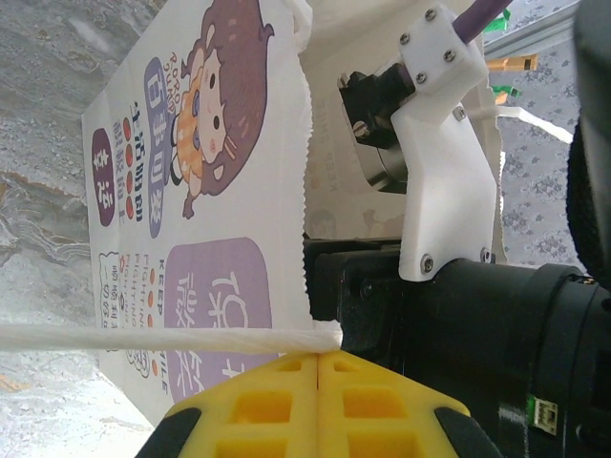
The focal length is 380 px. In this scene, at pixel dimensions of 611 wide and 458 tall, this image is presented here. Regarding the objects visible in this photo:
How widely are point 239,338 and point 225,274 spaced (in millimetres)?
43

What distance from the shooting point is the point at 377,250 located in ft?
0.370

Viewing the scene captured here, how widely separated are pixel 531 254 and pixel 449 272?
2.377 ft

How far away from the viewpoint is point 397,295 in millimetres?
114

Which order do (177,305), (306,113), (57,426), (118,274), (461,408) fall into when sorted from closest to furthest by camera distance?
1. (461,408)
2. (306,113)
3. (177,305)
4. (118,274)
5. (57,426)

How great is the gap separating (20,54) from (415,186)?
0.326 m

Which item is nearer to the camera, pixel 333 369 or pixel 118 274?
pixel 333 369

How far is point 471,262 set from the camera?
118 mm

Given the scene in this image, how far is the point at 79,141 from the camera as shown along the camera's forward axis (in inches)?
11.88

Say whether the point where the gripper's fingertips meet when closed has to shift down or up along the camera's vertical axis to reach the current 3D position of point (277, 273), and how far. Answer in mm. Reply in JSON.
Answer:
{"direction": "up", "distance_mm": 23}

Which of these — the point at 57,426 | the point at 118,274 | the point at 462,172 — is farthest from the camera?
the point at 57,426

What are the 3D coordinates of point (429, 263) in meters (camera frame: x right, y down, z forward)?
(0.036, 0.010, 0.114)

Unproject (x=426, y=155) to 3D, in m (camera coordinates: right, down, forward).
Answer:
(0.035, -0.023, 0.113)

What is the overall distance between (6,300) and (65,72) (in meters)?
0.182

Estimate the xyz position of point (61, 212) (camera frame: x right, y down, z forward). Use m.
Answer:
(-0.194, -0.013, 0.289)

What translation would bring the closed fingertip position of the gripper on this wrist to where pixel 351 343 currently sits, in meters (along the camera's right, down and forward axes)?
(0.010, -0.004, 0.009)

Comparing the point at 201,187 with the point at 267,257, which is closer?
the point at 267,257

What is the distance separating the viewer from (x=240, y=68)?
11.9cm

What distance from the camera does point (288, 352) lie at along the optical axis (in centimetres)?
8.7

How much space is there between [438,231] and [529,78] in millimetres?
819

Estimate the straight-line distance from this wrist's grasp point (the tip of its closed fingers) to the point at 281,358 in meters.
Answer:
0.014

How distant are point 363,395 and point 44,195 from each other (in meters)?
0.307

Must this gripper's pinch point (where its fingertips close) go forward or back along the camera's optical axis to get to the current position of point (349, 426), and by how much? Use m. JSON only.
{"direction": "back", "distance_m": 0.034}

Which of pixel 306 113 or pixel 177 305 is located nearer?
pixel 306 113

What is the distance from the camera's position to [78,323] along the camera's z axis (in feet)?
0.952

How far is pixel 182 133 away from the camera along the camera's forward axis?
0.515 feet

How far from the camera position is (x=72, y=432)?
28.1 centimetres
